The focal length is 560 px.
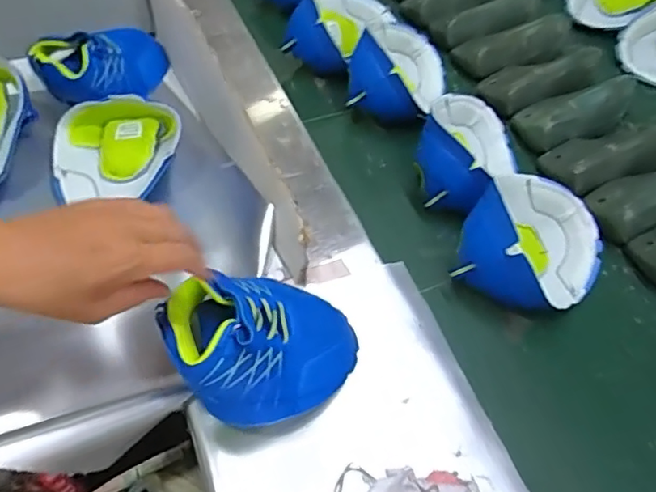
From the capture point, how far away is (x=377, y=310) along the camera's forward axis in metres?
0.578

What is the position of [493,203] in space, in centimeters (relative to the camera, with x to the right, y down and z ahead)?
(17.7, -4.5, 60.2)

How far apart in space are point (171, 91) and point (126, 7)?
0.155 metres

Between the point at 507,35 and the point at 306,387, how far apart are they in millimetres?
664

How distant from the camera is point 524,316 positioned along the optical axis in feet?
2.019

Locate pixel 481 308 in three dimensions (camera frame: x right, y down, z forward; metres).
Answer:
(0.169, 0.069, 0.618)

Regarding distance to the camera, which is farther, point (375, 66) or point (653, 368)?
point (375, 66)

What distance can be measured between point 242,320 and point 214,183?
263 millimetres

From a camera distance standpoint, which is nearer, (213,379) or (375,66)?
(213,379)

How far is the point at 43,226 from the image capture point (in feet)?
1.208

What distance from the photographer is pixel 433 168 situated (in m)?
0.674

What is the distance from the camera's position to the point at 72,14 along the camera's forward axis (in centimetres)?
81.2

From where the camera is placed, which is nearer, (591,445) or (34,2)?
(591,445)

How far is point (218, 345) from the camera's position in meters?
0.450

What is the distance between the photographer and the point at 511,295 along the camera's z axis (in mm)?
593

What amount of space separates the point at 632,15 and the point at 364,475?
2.916 ft

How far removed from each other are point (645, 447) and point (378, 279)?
29.7 cm

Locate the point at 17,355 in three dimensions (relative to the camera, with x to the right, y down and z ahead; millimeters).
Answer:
(-284, 100, 515)

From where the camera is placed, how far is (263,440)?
493 millimetres

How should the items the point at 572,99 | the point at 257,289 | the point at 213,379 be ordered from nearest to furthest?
1. the point at 213,379
2. the point at 257,289
3. the point at 572,99

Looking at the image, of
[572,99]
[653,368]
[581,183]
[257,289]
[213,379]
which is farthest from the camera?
[572,99]

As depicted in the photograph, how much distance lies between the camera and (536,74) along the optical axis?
805 millimetres

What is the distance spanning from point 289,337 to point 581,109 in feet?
1.769
